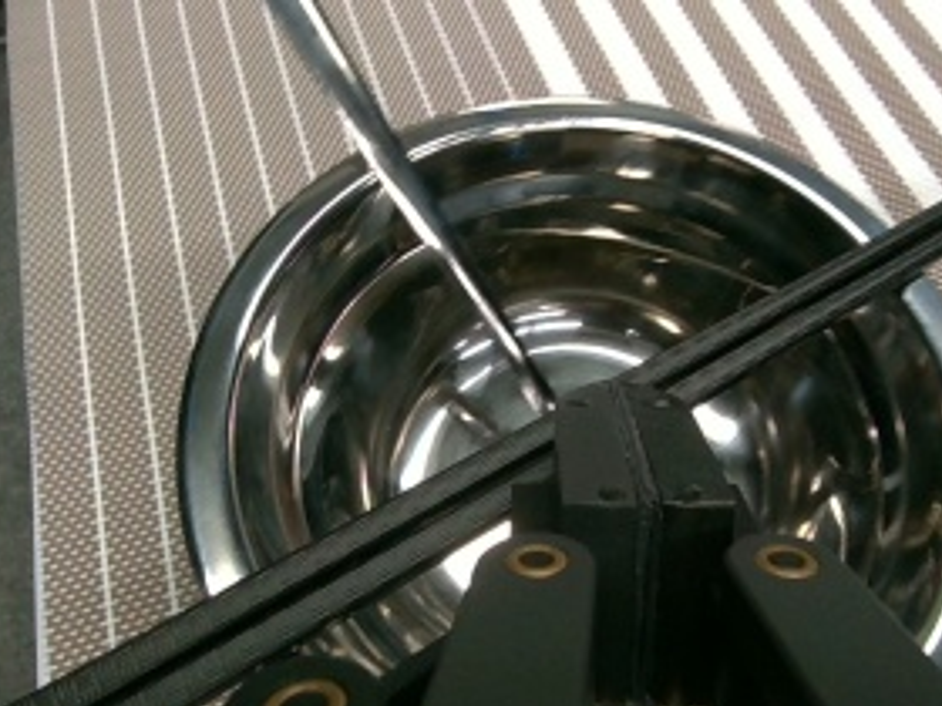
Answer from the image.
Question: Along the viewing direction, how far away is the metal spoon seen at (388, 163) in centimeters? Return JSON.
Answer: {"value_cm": 14.0}

